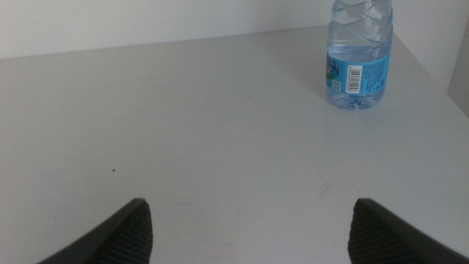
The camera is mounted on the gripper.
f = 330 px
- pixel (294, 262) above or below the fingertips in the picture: below
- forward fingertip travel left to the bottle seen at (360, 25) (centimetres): 24.3
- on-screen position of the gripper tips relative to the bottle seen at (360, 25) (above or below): below
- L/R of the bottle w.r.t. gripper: right
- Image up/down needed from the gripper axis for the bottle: up
